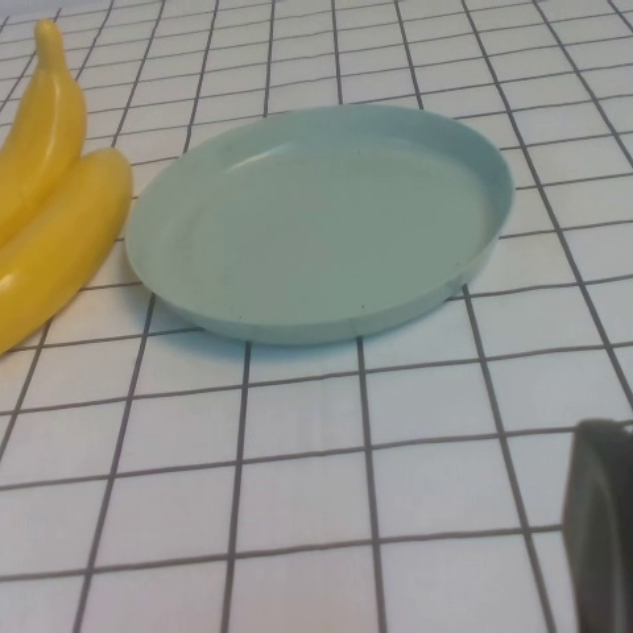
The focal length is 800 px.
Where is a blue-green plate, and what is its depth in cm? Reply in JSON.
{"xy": [317, 218], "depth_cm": 40.8}
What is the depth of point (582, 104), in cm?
46.8
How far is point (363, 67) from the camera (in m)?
0.547
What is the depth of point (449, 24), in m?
0.583
